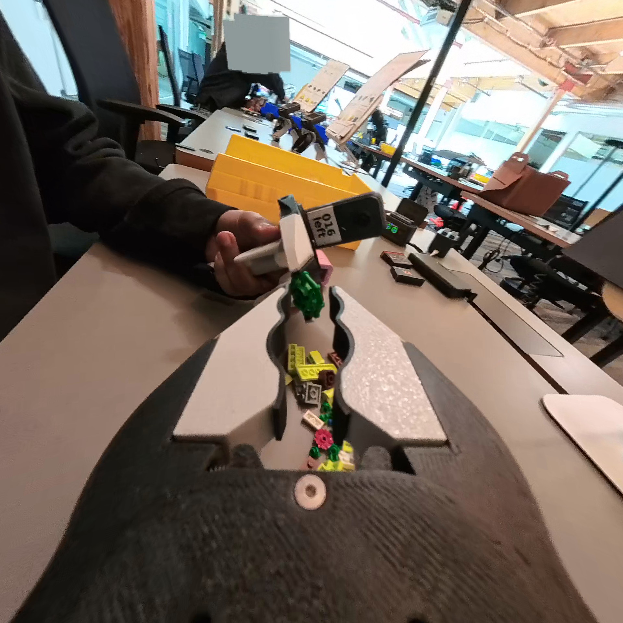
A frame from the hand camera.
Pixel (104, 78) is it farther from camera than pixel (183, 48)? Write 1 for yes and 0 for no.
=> 0
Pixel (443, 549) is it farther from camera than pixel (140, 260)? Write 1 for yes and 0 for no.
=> 0
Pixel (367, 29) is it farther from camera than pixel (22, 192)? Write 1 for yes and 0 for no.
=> 1
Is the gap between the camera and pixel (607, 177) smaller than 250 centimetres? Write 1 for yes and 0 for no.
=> 0
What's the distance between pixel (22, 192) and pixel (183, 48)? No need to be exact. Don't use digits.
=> Six hundred thirty-five centimetres
